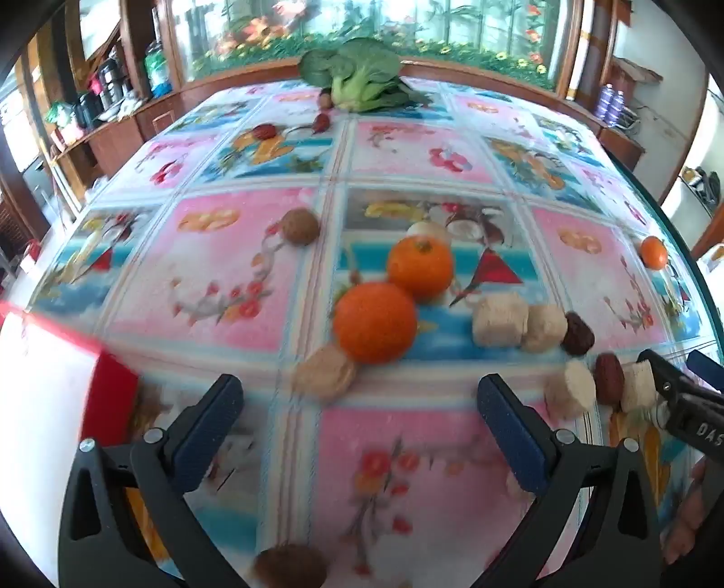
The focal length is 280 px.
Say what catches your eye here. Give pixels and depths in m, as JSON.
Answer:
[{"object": "table", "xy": [217, 281], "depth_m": 0.145}]

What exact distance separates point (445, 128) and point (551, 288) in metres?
0.232

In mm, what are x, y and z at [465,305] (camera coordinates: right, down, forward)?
(55, 4, 137)

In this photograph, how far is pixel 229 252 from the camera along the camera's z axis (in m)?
0.158

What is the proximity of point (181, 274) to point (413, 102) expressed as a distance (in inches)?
14.52

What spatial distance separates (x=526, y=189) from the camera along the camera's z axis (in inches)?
8.00

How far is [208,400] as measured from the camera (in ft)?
0.272

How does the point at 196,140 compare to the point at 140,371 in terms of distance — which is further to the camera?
the point at 196,140

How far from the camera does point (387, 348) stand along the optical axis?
0.102 m

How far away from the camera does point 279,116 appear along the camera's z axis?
11.63 inches

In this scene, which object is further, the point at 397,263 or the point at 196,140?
the point at 196,140

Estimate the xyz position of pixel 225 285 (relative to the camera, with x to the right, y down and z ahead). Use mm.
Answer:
(-75, -7, 144)

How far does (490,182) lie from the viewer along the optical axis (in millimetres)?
205

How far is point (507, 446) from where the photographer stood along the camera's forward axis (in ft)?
0.245

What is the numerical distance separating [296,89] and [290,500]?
1.700 feet

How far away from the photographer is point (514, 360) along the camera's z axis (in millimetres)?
119

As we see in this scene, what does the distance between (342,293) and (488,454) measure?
0.104m

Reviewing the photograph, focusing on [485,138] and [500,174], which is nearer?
[500,174]
